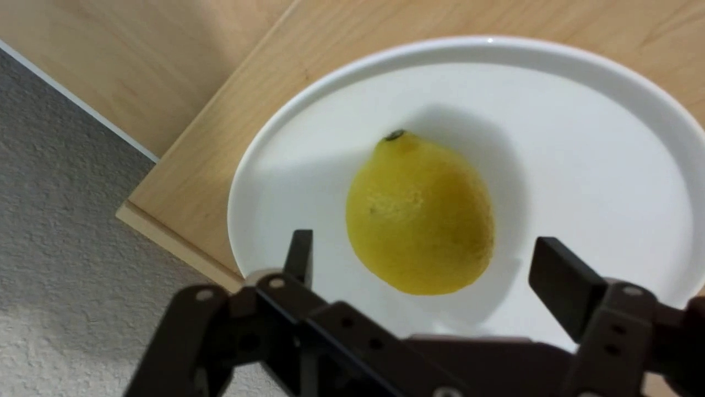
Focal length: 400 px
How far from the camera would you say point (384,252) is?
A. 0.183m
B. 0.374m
A
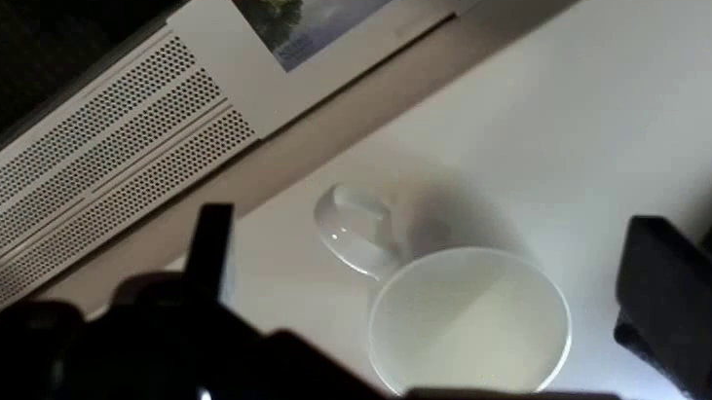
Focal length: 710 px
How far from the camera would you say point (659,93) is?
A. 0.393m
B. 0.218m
A
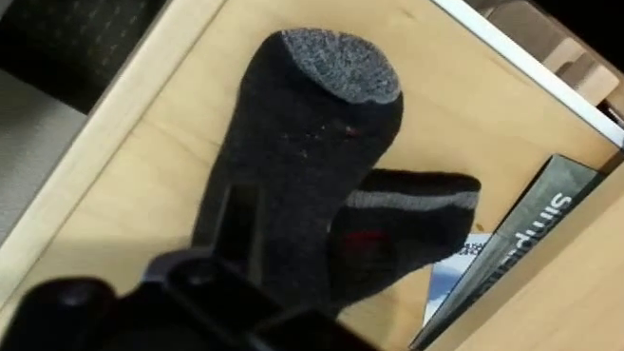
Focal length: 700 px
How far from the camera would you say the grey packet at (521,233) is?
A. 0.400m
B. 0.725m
A
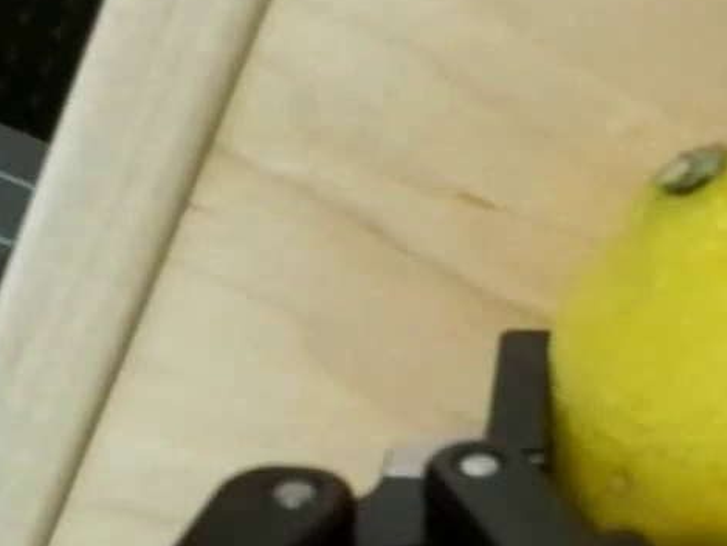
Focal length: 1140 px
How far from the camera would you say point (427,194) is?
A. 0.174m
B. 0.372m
A
